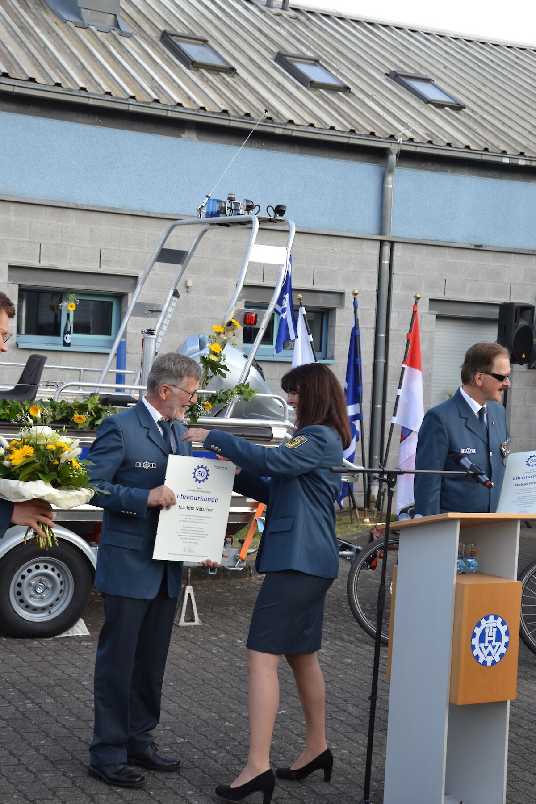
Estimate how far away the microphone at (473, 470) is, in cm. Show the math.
Opposite edges: (453, 454), (492, 487)
Real size across the view ≈ 22.6 cm
Size in the image = √((492 - 453)² + (487 - 454)²) = 51 px
Focal length ≈ 980 px
Distance from the camera = focal length × real size / size in the image = 980 × 22.6 / 51 = 434.3 cm
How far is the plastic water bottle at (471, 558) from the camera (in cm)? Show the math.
Opposite edges: (469, 543), (470, 574)
Real size across the view ≈ 13.3 cm
Size in the image = √((470 - 469)² + (574 - 543)²) = 31 px
Distance from the camera = focal length × real size / size in the image = 980 × 13.3 / 31 = 420.5 cm
